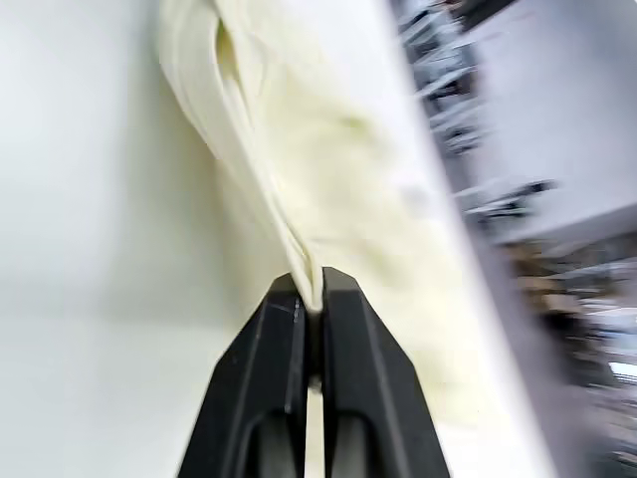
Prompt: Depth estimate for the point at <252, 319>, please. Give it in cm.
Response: About 6.8 cm.

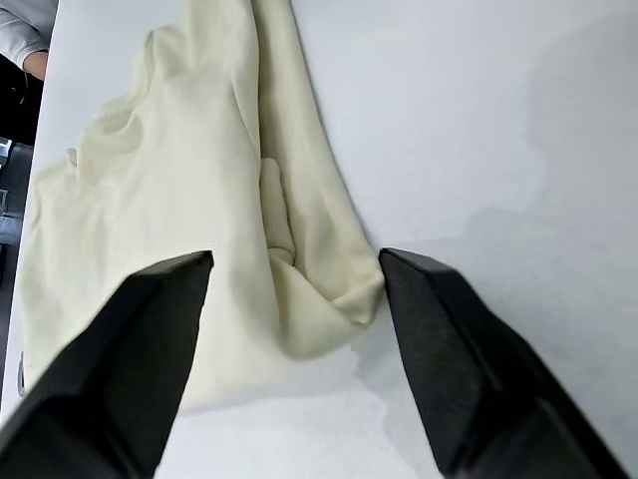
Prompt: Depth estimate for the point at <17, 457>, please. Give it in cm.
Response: About 4.0 cm.

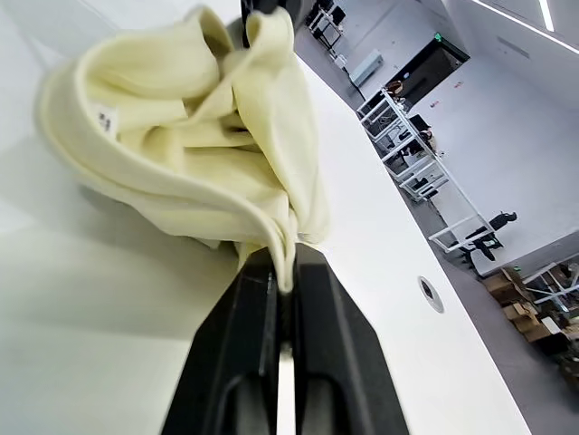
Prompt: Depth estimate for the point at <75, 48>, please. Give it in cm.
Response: About 17.6 cm.

